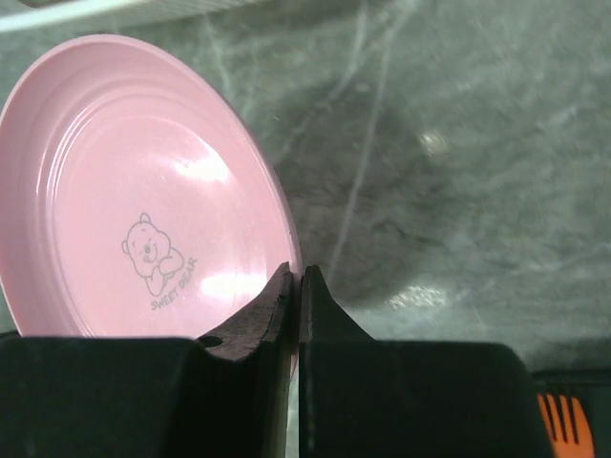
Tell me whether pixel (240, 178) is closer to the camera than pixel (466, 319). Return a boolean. True
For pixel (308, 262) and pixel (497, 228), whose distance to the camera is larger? Pixel (308, 262).
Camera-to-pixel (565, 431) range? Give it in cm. 18.8 cm.
